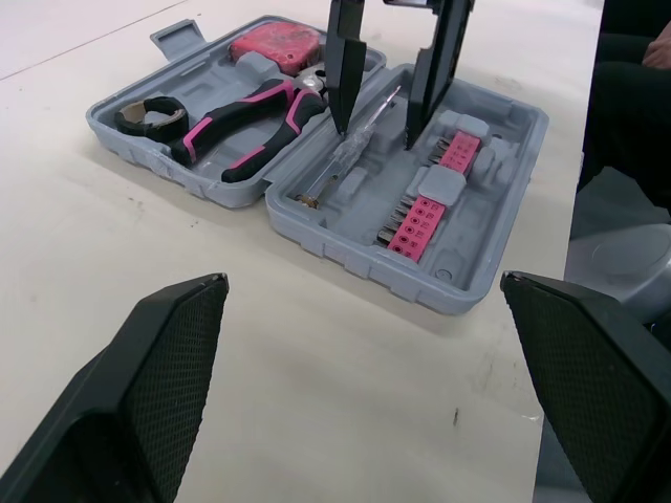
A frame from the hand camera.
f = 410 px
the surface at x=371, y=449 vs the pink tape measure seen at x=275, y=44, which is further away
The pink tape measure seen at x=275, y=44
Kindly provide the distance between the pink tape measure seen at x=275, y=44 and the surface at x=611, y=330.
31.8 centimetres
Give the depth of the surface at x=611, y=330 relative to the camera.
6.5 centimetres
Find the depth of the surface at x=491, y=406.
17.0 centimetres
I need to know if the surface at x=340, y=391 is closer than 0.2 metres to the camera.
Yes
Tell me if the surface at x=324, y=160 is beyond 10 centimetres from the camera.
Yes
